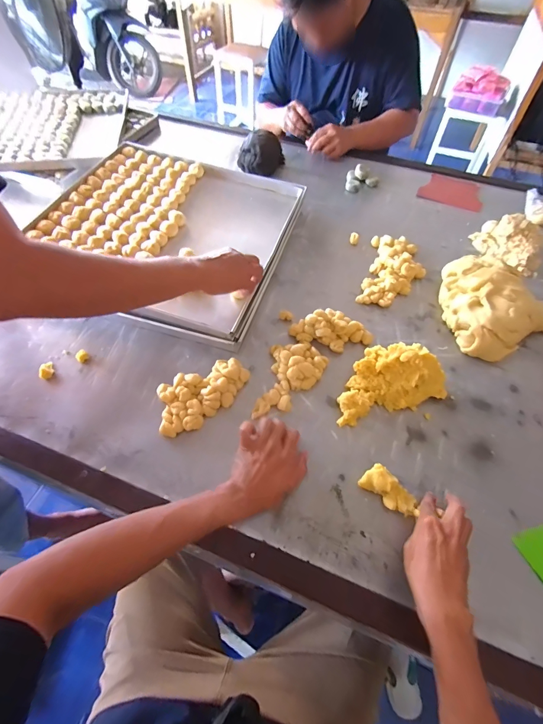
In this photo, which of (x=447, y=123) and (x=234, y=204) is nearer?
(x=234, y=204)

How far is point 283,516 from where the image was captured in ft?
1.58

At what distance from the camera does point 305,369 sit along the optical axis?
59.6cm

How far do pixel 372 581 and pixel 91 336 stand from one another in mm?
627

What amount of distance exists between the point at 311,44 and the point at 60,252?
3.473 feet

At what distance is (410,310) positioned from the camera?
0.72m

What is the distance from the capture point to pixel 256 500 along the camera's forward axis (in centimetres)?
46.3

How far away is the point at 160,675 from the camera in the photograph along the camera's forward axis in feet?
1.50

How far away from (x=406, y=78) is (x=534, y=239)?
2.239ft

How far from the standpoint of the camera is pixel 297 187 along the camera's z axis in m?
0.88

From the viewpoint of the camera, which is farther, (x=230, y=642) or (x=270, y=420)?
(x=230, y=642)

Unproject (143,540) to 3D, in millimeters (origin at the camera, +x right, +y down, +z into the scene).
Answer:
(-135, 189, 360)

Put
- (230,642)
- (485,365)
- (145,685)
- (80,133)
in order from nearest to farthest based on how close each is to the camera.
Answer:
(145,685) → (485,365) → (230,642) → (80,133)

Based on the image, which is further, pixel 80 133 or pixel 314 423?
pixel 80 133

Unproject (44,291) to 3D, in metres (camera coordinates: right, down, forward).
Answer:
(-0.266, -0.083, 0.400)

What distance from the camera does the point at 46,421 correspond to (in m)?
0.56

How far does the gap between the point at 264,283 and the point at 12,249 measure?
437 mm

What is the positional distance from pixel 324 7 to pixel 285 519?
4.149 feet

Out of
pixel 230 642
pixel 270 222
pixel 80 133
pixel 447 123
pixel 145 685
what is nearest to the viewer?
pixel 145 685

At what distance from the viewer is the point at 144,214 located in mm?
793

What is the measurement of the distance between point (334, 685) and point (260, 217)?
890 millimetres

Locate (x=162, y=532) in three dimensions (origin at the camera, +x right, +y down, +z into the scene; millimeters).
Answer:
(-119, 186, 374)

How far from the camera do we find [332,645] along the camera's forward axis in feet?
1.71
